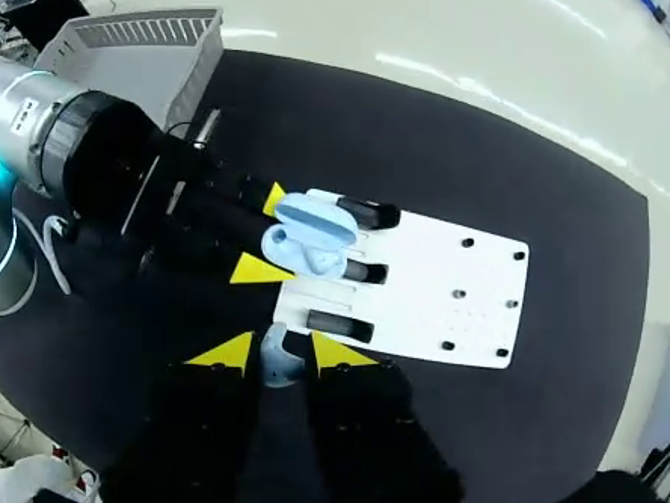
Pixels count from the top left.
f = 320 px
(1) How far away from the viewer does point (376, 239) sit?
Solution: 0.353 meters.
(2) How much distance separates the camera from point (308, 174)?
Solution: 0.364 meters.
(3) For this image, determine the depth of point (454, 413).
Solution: 0.339 meters.
